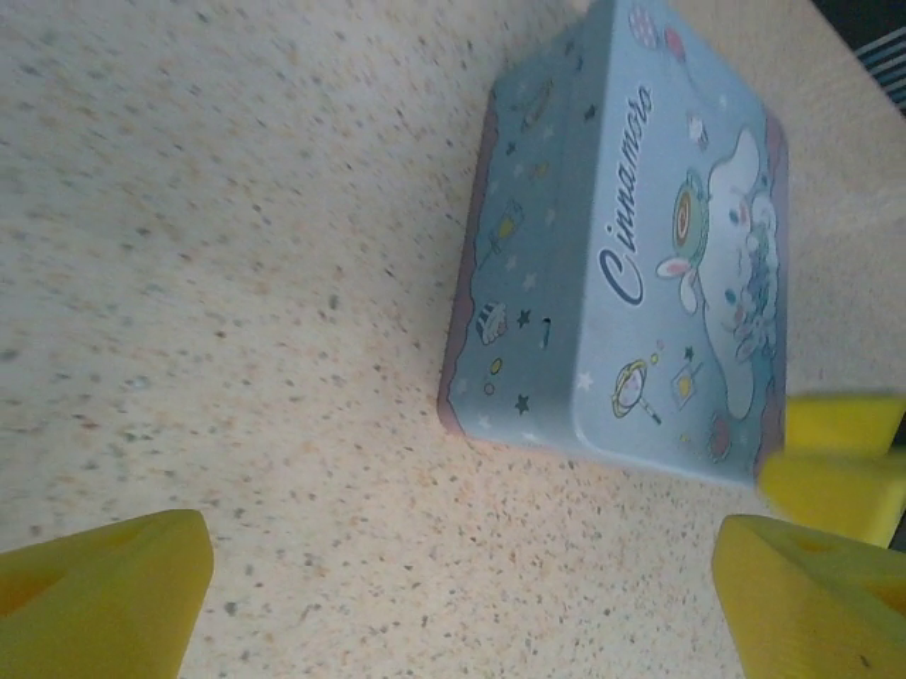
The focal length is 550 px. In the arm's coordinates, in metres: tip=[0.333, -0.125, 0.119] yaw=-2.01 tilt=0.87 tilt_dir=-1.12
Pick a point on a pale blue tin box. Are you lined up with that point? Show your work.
Pale blue tin box: at (623, 283)
Spot straight below the gripper: (263, 486)
Error right in the image ≈ 0.087 m
Error up in the image ≈ 0.065 m
Image right, in the arm's axes = (cos(yaw), sin(yaw)) = (cos(-2.01), sin(-2.01)) = (-0.425, -0.905)
Image up, in the arm's axes = (-sin(yaw), cos(yaw)) = (0.905, -0.425)
Move = error right · image right + error up · image up = 0.087 · (-0.425, -0.905) + 0.065 · (0.905, -0.425) = (0.022, -0.106) m
Goal = tip + move = (0.333, -0.125) + (0.022, -0.106) = (0.355, -0.231) m
Length of the move = √(0.022² + (-0.106)²) = 0.108 m
Lined up (within 0.02 m)? 0.108 ≥ 0.02, so no
